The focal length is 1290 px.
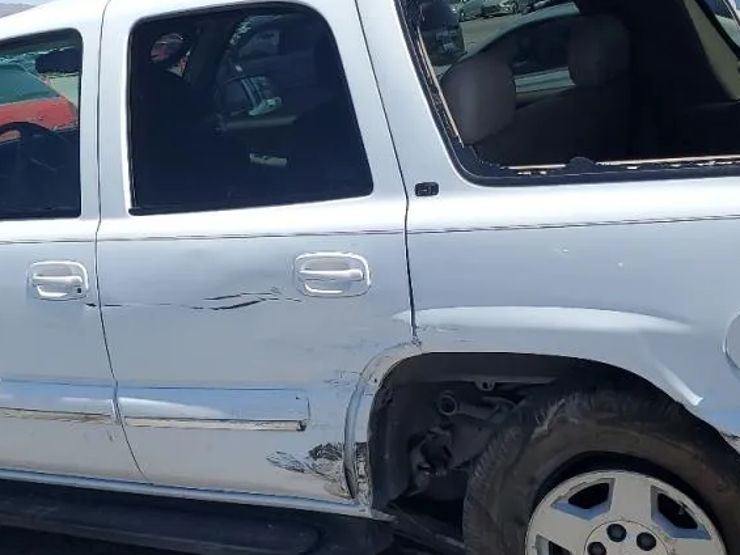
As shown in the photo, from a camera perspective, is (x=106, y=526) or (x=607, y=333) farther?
(x=106, y=526)

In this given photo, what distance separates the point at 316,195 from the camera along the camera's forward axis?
3.62 meters

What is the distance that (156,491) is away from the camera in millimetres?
4181

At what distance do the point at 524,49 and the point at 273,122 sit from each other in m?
0.79

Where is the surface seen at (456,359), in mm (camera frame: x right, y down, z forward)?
(234, 222, 3477)

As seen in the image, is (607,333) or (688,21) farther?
(688,21)

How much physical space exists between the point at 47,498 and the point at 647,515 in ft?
7.13

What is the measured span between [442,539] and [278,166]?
1185mm

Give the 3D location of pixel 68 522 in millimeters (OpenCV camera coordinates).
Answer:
(-1004, 819, 4312)

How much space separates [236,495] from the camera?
157 inches

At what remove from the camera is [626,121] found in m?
3.97

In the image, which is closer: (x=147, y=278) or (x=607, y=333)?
(x=607, y=333)

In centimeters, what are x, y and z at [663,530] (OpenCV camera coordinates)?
(76, 65, 330)

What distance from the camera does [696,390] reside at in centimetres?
309

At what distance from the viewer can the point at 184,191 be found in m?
3.89

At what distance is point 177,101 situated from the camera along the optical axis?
403cm

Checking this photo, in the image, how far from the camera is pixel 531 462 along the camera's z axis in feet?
11.1

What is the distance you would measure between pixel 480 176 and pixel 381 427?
0.80 metres

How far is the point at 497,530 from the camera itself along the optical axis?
3.51m

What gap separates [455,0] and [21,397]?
6.32 ft

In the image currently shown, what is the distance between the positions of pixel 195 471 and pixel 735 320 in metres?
1.79
